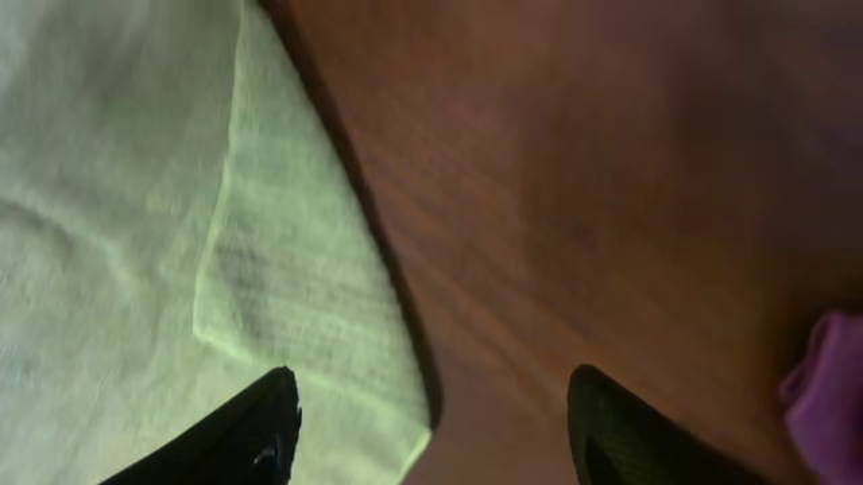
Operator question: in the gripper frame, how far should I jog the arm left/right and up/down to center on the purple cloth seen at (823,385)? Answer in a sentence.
Aligning the claw with the purple cloth seen at (823,385) in the gripper's own frame takes 21.9 cm to the right and 10.2 cm down.

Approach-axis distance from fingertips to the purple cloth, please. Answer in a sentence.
The along-axis distance from the fingertips to the purple cloth works out to 11.5 cm.

